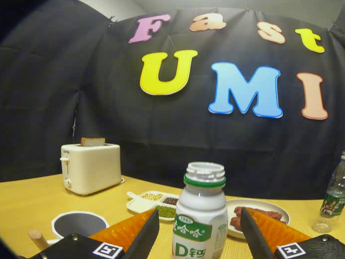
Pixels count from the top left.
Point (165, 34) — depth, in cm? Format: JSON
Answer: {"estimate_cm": 99.3}
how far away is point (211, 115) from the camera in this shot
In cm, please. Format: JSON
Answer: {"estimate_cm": 78.8}
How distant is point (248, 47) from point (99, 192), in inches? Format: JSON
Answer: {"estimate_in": 44.1}
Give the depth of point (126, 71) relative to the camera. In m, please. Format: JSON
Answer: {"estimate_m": 1.042}
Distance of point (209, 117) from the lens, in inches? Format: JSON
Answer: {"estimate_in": 31.0}
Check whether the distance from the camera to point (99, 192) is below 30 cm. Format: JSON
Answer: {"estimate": false}
